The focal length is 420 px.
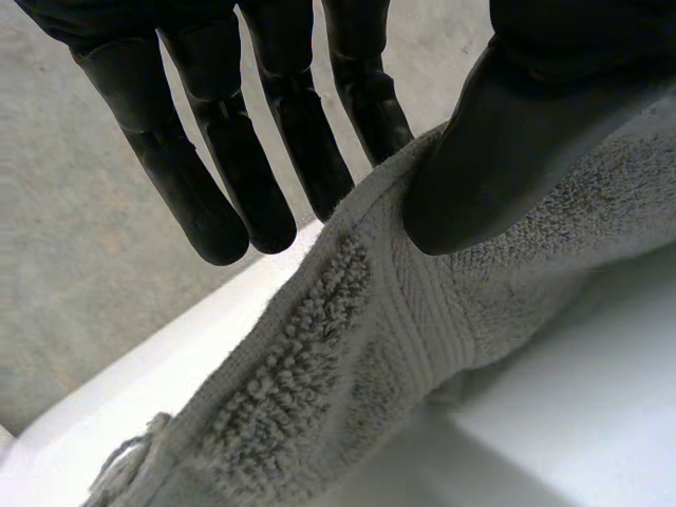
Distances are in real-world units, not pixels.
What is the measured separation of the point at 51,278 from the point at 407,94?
2.126ft

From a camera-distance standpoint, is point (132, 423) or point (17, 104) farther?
point (17, 104)

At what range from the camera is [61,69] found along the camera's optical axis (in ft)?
1.783

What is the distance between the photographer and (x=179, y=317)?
0.634 meters

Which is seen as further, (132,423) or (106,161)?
(106,161)

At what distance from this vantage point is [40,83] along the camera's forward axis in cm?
53.6

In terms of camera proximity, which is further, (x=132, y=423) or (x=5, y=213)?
(x=5, y=213)

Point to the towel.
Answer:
(350, 358)

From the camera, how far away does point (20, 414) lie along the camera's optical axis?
0.564 meters

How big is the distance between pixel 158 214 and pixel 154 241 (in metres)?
0.040

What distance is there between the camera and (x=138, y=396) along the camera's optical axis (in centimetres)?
44.5

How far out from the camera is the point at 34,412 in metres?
0.569

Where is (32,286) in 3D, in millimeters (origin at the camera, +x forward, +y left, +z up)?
(557, 416, -40)

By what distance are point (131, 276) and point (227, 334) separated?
0.233 metres

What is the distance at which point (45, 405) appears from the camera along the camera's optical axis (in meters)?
0.575

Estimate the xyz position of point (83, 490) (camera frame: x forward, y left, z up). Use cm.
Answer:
(33.7, 20.9, -19.2)

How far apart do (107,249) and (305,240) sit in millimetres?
285

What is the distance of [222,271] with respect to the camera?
2.165ft
